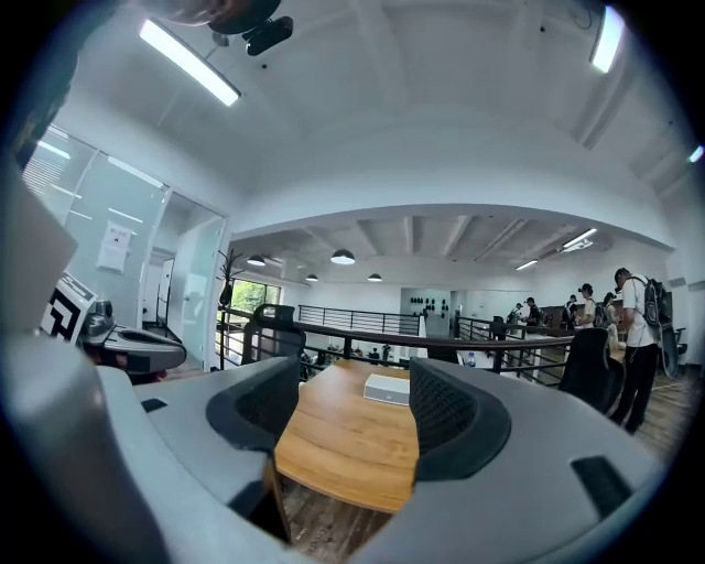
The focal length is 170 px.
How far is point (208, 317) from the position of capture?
1.837 meters

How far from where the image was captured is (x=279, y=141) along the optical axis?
6.652ft

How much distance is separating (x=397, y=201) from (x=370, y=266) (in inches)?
202.53

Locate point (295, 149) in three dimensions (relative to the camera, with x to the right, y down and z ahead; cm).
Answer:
(-95.5, -205.3, 217.8)

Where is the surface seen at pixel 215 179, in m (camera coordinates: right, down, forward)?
(-2.107, -1.482, 1.825)

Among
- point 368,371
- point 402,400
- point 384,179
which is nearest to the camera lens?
point 402,400

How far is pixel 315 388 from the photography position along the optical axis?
0.767 metres

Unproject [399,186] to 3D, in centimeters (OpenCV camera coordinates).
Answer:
(43.1, -89.3, 148.3)

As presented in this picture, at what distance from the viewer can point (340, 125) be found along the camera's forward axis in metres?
1.798

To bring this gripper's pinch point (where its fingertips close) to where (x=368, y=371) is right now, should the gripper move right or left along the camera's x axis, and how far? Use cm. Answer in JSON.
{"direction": "right", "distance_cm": 9.8}

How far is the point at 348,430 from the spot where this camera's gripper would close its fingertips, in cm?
63.0

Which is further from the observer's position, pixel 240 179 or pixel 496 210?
pixel 240 179

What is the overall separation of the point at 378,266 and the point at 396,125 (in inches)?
199.97

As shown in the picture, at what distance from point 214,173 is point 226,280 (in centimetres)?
169.1

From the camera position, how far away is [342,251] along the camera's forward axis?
3341 millimetres

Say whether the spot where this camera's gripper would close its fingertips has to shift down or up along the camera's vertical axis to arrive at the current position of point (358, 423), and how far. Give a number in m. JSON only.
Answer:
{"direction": "down", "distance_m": 0.518}

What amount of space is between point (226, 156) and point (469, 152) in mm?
3389

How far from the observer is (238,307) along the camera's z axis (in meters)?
5.237

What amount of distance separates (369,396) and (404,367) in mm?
663

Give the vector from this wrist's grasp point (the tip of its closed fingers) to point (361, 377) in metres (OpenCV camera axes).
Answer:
(0.048, 0.587, 0.858)

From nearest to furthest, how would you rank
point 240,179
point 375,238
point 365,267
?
point 240,179 < point 375,238 < point 365,267

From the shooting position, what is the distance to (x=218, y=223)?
6.817ft

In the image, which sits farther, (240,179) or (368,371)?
(240,179)

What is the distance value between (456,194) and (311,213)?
1499 millimetres

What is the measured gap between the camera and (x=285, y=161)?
220.5 cm

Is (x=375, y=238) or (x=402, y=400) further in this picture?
(x=375, y=238)

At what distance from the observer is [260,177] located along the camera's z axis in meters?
2.369
